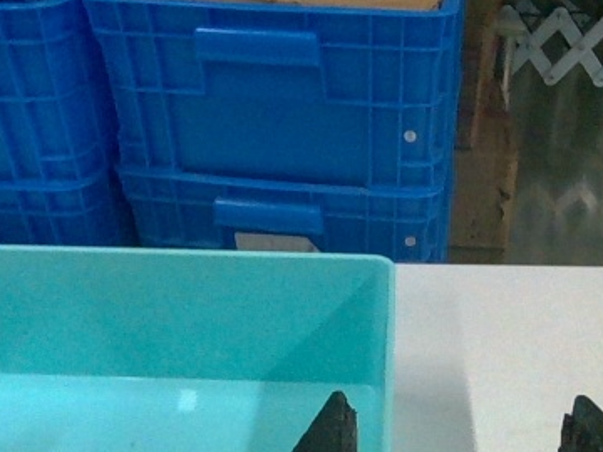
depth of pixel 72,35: 61.4 centimetres
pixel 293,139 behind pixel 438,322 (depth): 10.3 centimetres
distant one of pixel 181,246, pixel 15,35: Pixel 181,246
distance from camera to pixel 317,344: 44.0 centimetres
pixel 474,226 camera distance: 108.8 centimetres
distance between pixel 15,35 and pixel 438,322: 41.2 centimetres
